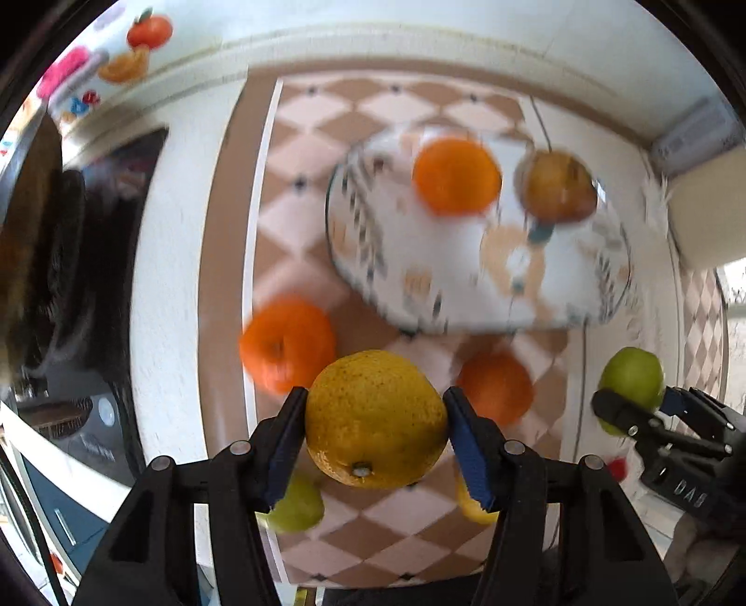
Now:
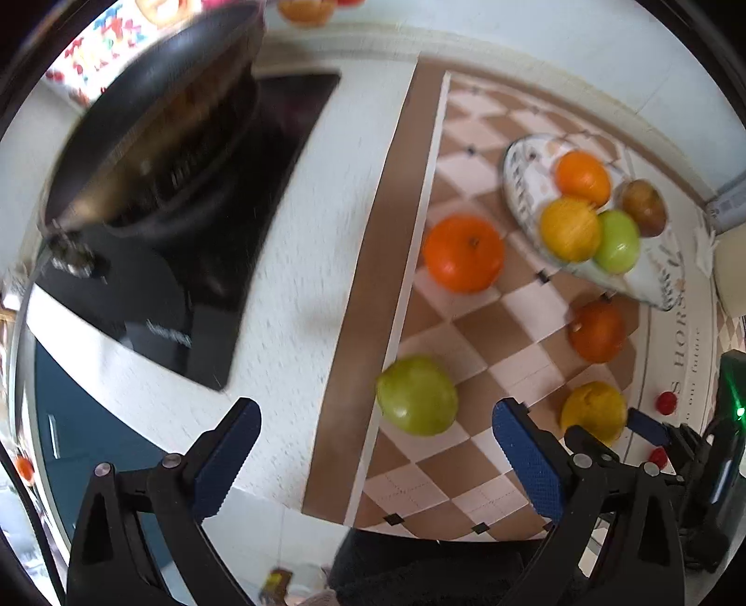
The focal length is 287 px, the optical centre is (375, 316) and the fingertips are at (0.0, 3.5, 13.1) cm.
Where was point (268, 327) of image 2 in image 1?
[158, 439]
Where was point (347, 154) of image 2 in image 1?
[172, 236]
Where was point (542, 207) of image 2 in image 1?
[399, 234]
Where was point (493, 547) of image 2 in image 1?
[434, 584]
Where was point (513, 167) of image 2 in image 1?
[347, 194]
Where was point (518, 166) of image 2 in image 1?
[354, 190]
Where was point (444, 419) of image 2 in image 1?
[314, 514]
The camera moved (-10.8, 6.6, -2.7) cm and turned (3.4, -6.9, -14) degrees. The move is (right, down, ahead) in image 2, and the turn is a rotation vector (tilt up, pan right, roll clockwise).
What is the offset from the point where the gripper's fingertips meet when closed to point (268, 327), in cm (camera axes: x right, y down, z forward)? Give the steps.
In image 1: (158, 439)
Lens distortion: too large to triangulate
Depth by eye ≈ 23.7 cm
Right of the camera ≈ -9.2 cm
Down from the camera ≈ 0.9 cm
Offset = (right, down, depth) - fingertips = (-9.2, 0.9, 23.7) - (0.0, 3.5, 13.1) = (-9.2, -2.6, 10.6) cm
If I closed now, would that point be between the fingertips? no
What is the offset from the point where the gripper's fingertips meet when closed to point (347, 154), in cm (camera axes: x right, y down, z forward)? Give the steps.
In image 1: (172, 236)
Lens distortion: too large to triangulate
Depth by eye ≈ 25.6 cm
Right of the camera ≈ -2.8 cm
Down from the camera ≈ -16.3 cm
Offset = (right, down, depth) - fingertips = (-2.8, -16.3, 25.6) - (0.0, 3.5, 13.1) = (-2.8, -19.8, 12.5) cm
If I closed now, would that point be between the fingertips? no
